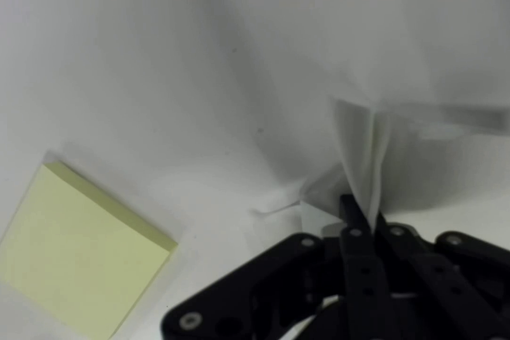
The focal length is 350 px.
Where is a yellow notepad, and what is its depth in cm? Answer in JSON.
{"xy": [83, 254], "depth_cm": 18.8}
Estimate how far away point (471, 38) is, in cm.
14.8
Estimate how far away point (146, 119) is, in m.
0.173
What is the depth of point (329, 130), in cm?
16.5
